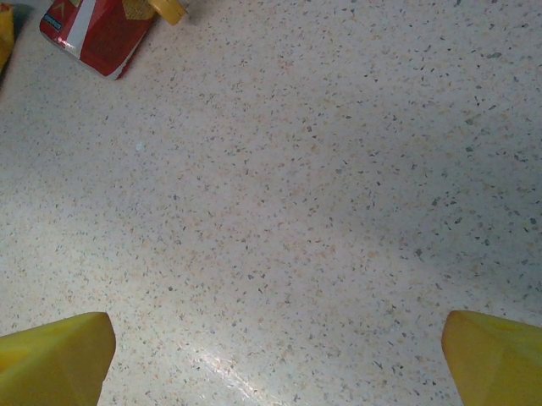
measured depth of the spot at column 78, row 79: 37.4 cm
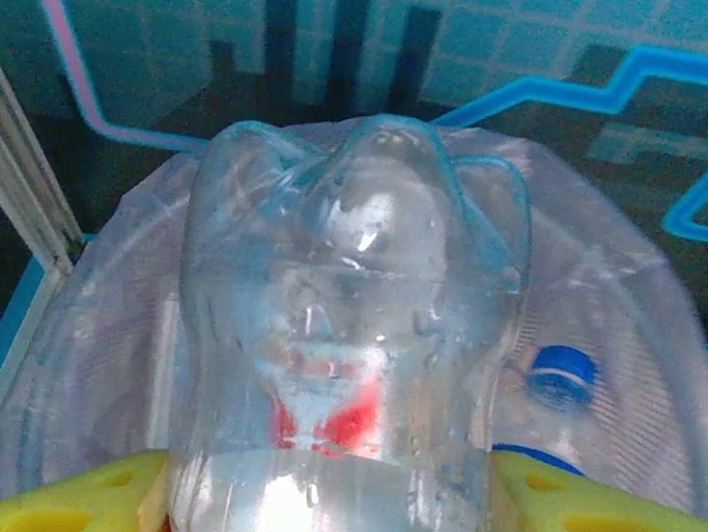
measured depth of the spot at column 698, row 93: 35.5 cm
